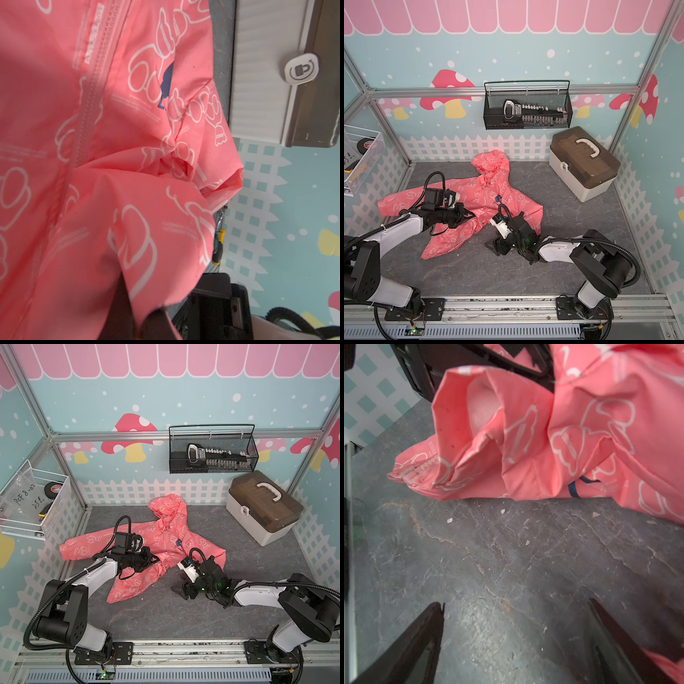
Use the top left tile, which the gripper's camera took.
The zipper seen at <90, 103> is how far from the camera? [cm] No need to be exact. 14 centimetres
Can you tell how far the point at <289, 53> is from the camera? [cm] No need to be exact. 44 centimetres
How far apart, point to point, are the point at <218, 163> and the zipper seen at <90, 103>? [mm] 209 millimetres
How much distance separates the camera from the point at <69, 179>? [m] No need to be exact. 0.14 metres
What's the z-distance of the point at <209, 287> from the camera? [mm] 217 millimetres
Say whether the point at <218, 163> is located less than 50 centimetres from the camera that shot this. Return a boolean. true
